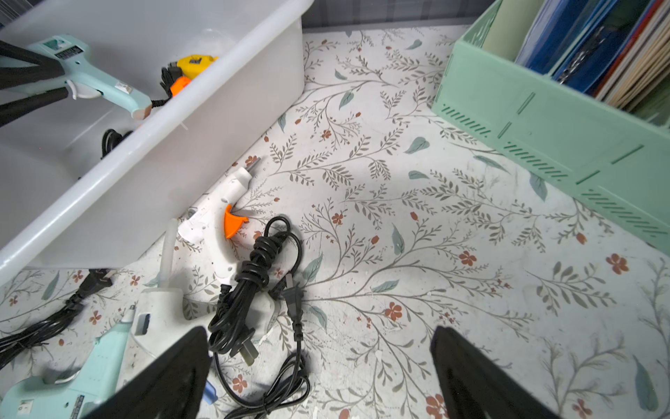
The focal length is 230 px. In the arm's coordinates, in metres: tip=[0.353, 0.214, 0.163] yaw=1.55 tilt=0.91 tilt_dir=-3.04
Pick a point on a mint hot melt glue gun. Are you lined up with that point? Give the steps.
Mint hot melt glue gun: pixel (66, 399)
Where the gripper would land, going straight down: (349, 330)
Gap right in the image ≈ -0.275 m
Gap up in the image ≈ -0.059 m
Image right, in the arm's axes = (cos(yaw), sin(yaw)) = (cos(1.55), sin(1.55)) = (0.021, 1.000)
Image up, in the arm's axes = (-sin(yaw), cos(yaw)) = (-1.000, 0.021)
Move = gap right × image right + gap up × image up = -0.275 × (0.021, 1.000) + (-0.059) × (-1.000, 0.021) = (0.053, -0.276) m
Target = tip + move = (0.353, 0.214) + (0.053, -0.276) = (0.406, -0.062) m
Length of the move = √(0.053² + (-0.276)²) = 0.281 m
Lined up (within 0.02 m)? 0.281 ≥ 0.02, so no
